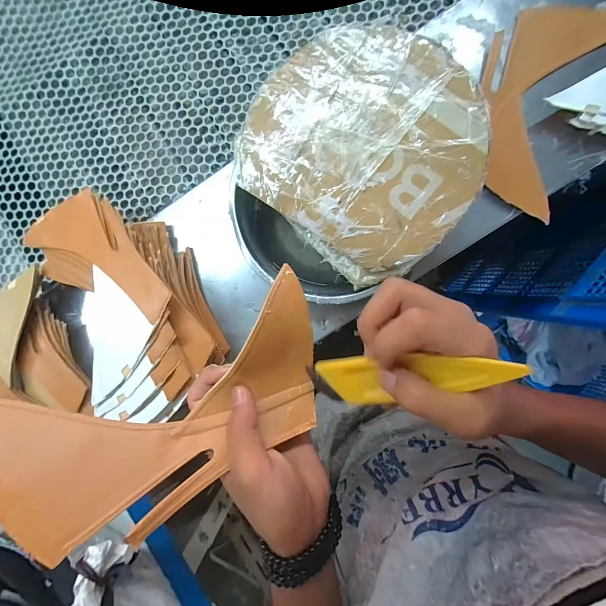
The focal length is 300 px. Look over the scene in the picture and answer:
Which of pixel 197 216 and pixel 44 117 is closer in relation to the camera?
pixel 197 216

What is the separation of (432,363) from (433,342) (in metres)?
0.027

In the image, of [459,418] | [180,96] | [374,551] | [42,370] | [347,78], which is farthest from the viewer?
[180,96]

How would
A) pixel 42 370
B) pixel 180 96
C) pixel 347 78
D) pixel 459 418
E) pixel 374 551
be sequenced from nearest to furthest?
1. pixel 459 418
2. pixel 347 78
3. pixel 374 551
4. pixel 42 370
5. pixel 180 96

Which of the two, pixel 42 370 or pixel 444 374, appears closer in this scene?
pixel 444 374

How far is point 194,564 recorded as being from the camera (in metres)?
0.548

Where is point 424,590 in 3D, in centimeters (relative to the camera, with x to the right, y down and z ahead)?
(9.7, 23.1, 24.3)

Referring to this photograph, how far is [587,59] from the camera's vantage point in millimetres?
316

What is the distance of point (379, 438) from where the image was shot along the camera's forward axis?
0.413 meters

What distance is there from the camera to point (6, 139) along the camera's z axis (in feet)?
1.437

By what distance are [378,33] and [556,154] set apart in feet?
0.763

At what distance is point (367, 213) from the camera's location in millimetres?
284

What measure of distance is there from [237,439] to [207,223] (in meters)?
0.268

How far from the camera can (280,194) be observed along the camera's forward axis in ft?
0.968

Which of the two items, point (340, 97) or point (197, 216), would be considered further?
point (197, 216)

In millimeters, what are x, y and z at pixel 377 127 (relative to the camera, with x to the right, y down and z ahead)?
(70, -165, 283)

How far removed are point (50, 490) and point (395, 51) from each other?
43.2cm

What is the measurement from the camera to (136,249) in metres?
0.324

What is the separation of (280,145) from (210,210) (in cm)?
13.2

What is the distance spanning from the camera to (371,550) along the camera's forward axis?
32.2 centimetres

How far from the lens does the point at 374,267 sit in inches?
11.09

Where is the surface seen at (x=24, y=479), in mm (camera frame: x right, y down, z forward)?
(-167, 106, 182)

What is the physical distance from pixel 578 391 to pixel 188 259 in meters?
1.217
